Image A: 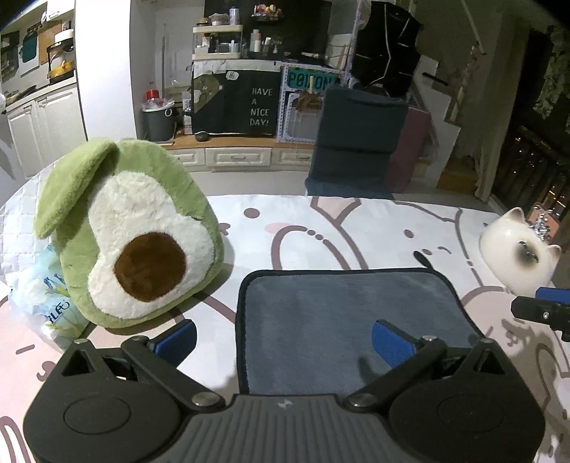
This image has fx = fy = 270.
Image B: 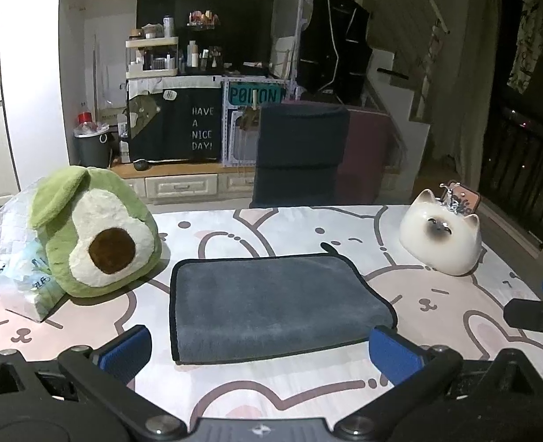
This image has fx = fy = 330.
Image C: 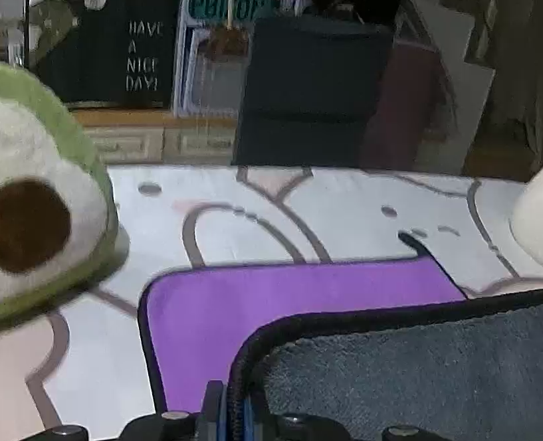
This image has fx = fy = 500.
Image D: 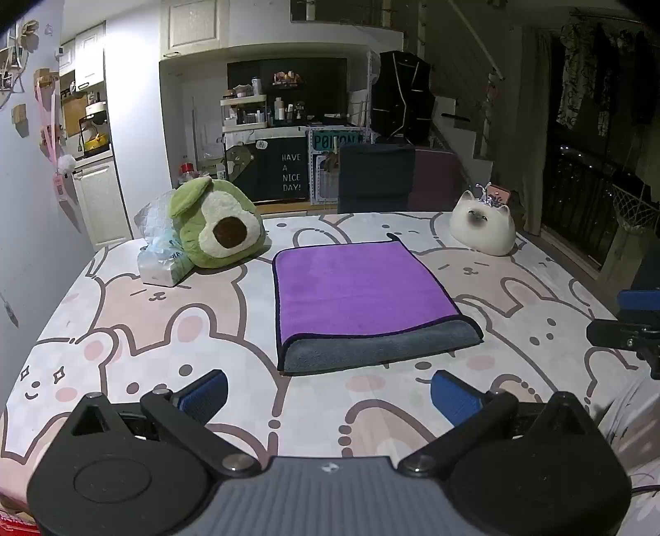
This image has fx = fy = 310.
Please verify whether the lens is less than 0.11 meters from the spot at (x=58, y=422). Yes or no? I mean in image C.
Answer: no
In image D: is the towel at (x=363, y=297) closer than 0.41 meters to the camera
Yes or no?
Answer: no
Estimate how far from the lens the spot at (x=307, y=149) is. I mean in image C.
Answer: 1.30 meters
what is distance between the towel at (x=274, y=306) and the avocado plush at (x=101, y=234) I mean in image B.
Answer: 0.26 meters
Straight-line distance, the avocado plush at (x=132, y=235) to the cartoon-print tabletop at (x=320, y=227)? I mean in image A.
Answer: 0.27 meters
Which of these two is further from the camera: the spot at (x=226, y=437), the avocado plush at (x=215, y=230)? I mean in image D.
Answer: the avocado plush at (x=215, y=230)
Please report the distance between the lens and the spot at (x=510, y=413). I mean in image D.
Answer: 0.08 meters
